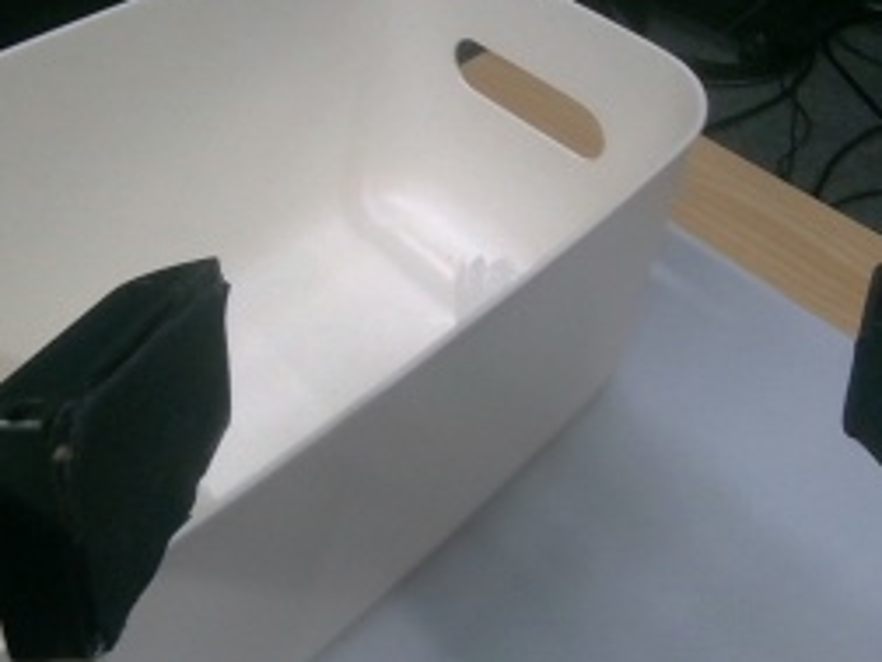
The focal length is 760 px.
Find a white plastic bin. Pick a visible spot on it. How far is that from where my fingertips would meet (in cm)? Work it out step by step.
Where the fingertips would meet: at (520, 320), depth ≈ 11.2 cm
White plastic bin: at (246, 120), depth ≈ 33.1 cm
Ahead = object depth − fingertip depth = 33.1 − 11.2 = 21.9 cm
Right of the fingertips ≈ -10.1 cm
Down from the fingertips ≈ -7.1 cm
Total distance = √(ahead² + right² + down²) = √(21.9² + (-10.1)² + (-7.1)²) = 25.1 cm
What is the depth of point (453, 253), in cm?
37.8
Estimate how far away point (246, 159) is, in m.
0.342
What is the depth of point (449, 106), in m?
0.347
